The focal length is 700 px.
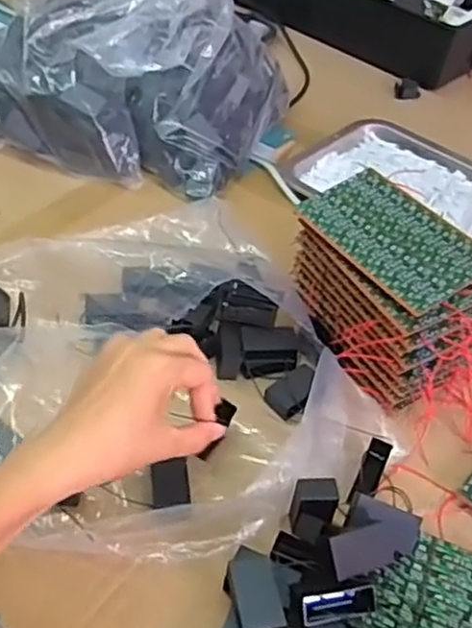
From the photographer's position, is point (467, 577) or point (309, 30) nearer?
point (467, 577)

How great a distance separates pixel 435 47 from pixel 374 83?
0.097 meters

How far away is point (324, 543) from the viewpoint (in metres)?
0.475

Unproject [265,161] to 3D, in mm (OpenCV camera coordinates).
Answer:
(36, -185, 850)

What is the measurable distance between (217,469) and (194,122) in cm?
42.6

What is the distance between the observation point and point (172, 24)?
0.797 meters

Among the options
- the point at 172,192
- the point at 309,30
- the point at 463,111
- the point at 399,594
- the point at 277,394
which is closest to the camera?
the point at 399,594

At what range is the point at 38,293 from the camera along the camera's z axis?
0.701m

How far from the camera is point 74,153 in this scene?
0.805m

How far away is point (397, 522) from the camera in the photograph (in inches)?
19.95

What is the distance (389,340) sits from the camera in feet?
1.866

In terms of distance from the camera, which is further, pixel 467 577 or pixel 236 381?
pixel 236 381

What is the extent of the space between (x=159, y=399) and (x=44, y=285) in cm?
30.4

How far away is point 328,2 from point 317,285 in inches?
25.71

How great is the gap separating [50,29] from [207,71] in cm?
18.7

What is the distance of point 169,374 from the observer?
453 mm

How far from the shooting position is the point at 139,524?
0.517m

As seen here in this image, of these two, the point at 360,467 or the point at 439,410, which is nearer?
the point at 360,467

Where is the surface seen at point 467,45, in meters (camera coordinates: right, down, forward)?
(0.338, -0.393, 1.027)

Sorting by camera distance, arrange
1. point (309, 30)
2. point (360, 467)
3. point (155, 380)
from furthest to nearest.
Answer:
point (309, 30) > point (360, 467) > point (155, 380)

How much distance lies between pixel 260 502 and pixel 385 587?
10.4 cm

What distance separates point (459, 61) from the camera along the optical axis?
1062mm

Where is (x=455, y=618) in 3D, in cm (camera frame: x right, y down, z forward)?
(14.9, 20.8, 48.6)
